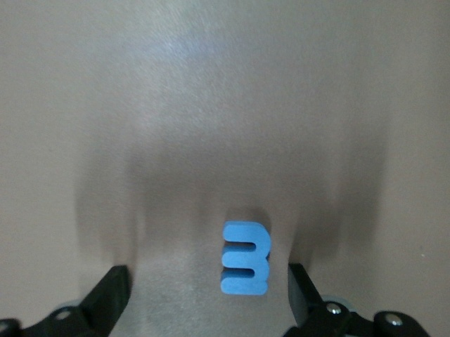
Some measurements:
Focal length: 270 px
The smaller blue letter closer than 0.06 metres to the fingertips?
Yes
